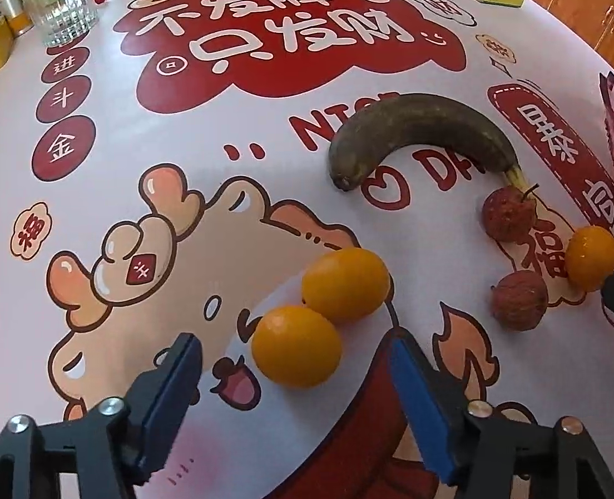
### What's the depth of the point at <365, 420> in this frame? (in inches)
5.2

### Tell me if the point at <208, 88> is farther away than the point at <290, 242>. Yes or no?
yes

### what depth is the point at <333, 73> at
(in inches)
9.1

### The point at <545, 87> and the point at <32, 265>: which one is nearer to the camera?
point at <32, 265>

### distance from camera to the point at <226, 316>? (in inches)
5.8

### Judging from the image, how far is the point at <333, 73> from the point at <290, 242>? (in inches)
5.8

